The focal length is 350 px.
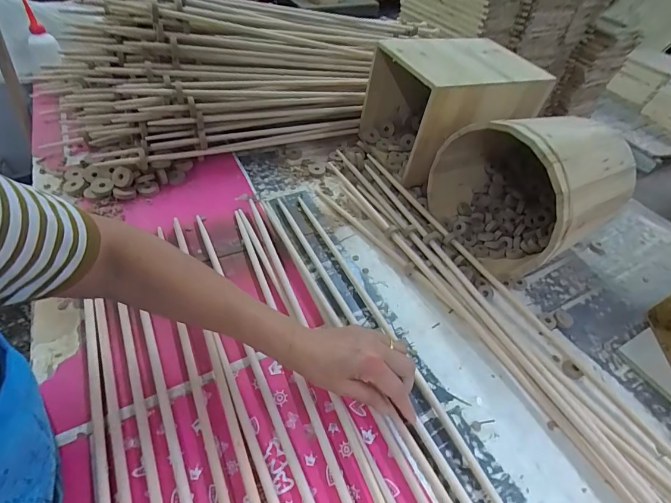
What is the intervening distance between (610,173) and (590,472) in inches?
15.02

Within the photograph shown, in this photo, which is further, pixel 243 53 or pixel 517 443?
pixel 243 53

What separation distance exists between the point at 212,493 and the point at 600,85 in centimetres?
180.4

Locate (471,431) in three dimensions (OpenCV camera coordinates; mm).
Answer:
(162, 215, 422)

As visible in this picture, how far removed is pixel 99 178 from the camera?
0.630 m

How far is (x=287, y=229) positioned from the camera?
0.614 meters

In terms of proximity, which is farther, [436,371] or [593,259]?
[593,259]

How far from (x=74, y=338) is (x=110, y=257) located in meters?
0.190

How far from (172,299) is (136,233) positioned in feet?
0.249

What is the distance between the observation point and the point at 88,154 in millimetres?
695

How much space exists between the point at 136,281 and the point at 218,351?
13.9 cm

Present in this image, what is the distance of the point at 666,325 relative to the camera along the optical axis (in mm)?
498

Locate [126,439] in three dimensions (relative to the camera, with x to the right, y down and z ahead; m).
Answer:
(-0.224, 0.202, 0.380)

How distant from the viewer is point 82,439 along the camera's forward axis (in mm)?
378

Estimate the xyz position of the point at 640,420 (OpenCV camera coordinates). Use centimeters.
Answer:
(38.4, 21.2, 44.6)

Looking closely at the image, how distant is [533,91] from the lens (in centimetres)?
63.6

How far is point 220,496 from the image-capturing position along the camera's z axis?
0.358 metres

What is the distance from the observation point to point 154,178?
0.647 m

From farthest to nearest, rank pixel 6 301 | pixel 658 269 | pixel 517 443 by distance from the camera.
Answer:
pixel 658 269 > pixel 517 443 > pixel 6 301

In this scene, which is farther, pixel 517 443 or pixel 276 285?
pixel 276 285

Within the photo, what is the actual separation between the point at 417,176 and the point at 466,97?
15.4 cm

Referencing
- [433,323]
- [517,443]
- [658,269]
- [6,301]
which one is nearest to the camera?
[6,301]

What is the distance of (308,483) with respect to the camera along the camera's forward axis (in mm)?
372
